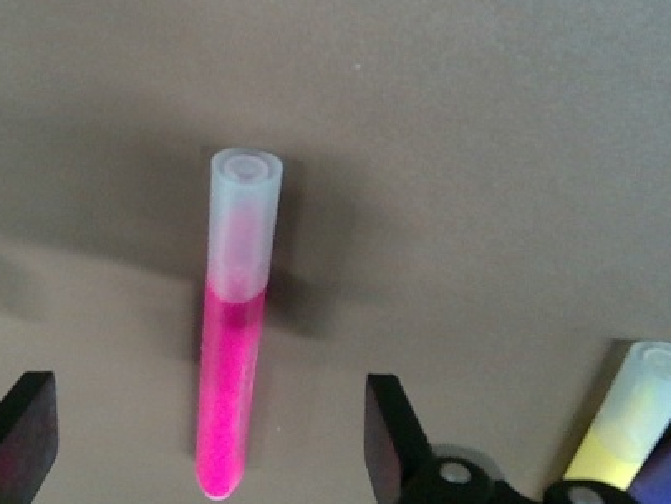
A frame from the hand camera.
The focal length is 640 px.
Question: How far is the yellow pen seen at (632, 415) away from the pink marker seen at (232, 357)? Measure in meters. Format: JSON
Answer: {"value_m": 0.107}

Question: Teleop here, how wide is the pink marker so I can set the jaws? Measure in meters. Format: JSON
Answer: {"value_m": 0.016}

